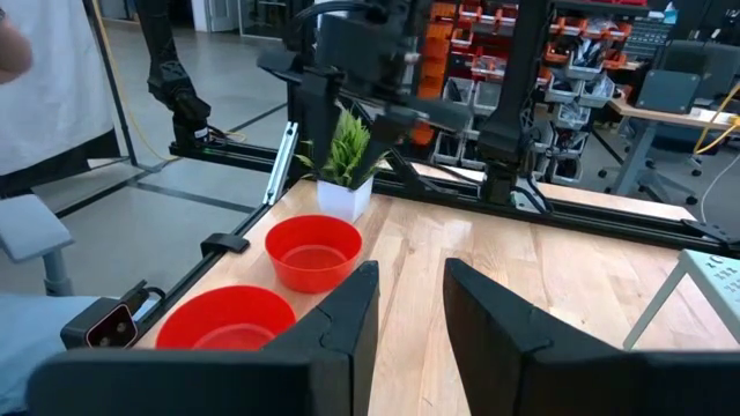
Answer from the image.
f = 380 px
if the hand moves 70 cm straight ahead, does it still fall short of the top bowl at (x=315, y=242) no
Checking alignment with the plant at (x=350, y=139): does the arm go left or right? left
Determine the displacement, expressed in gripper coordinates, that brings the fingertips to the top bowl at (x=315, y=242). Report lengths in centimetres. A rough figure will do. Move the gripper 9 cm to the left, 17 cm down and 38 cm forward.
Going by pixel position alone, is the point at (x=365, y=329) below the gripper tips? Yes.
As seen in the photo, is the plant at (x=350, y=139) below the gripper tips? No.
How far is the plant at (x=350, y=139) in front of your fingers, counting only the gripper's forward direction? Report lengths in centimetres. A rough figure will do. Roughly 43 cm.
